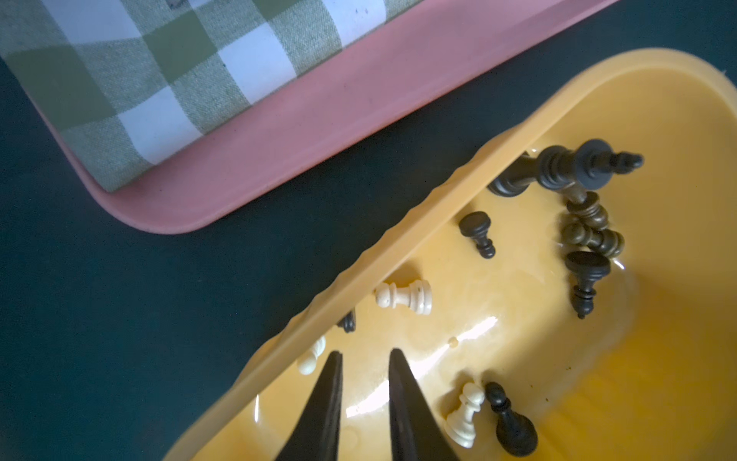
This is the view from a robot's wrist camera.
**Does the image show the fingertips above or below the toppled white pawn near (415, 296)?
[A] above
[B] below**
[B]

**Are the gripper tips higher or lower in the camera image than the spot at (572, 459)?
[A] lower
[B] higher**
[B]

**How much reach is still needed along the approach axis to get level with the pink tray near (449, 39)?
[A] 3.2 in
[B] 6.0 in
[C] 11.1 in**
[A]

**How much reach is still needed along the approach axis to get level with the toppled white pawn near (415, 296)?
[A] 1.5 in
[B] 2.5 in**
[A]

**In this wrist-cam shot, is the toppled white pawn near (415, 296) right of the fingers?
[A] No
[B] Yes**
[B]

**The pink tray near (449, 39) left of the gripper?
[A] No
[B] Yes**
[A]

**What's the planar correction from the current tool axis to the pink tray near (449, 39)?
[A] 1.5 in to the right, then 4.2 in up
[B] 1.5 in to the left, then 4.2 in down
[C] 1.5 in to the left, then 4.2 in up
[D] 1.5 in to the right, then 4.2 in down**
[A]

